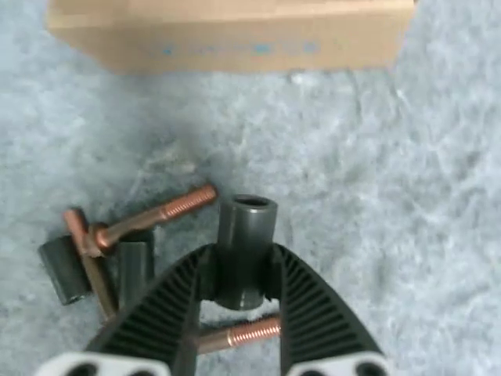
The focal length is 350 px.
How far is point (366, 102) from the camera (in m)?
0.17
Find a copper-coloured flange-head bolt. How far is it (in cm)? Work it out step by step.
Location: (102, 236)
Opposite edges: (83, 245), (215, 198)
Size in the image = √((215 - 83)² + (245 - 198)²) = 140 px
Physical size ≈ 7.4 cm
Distance from the camera = focal length · physical size / size in the image = 350 · 7.4 / 140 = 18.5 cm
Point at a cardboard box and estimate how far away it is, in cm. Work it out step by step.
Location: (133, 35)
Opposite edges: (57, 36), (402, 36)
Size in the image = 402 - 57 = 345 px
Physical size ≈ 14.8 cm
Distance from the camera = focal length · physical size / size in the image = 350 · 14.8 / 345 = 15.0 cm
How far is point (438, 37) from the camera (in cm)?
16.7
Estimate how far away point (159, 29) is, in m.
0.15
